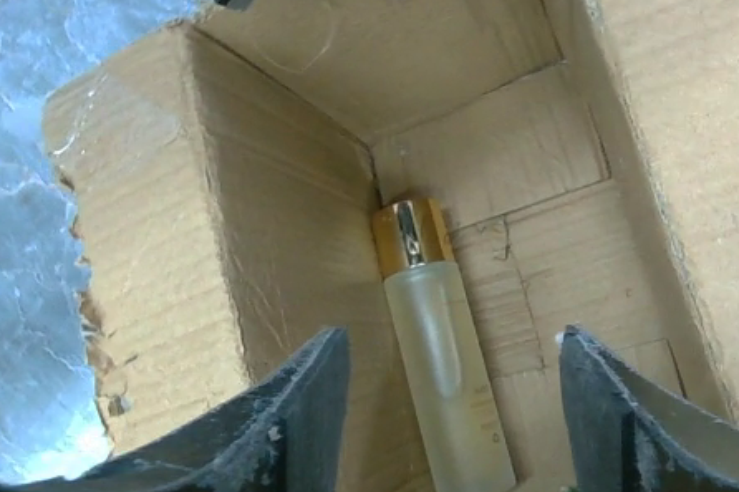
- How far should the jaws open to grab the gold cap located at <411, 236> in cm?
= 4.0
